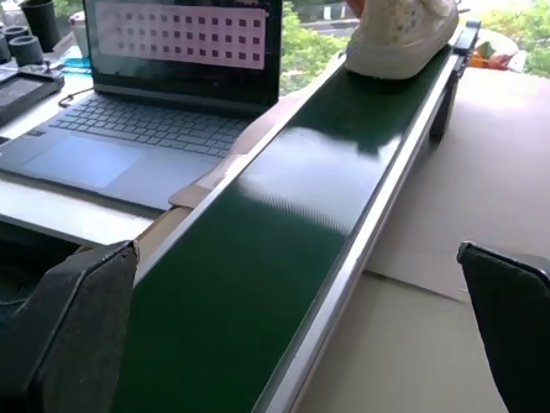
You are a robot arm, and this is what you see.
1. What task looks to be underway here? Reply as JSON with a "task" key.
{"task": "picking a shoe off a conveyor belt"}
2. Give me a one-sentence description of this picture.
A pale shoe sits at the far end of a green conveyor belt, with an open laptop to the left and two dark gripper jaws in the foreground.
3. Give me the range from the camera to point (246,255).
0.231 m, roughly.
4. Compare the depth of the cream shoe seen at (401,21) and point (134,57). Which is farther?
Looks like point (134,57).
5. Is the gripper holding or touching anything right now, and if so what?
No, the jaws are open with nothing between them but a view of the belt.
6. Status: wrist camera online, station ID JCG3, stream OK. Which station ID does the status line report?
Station JCG3
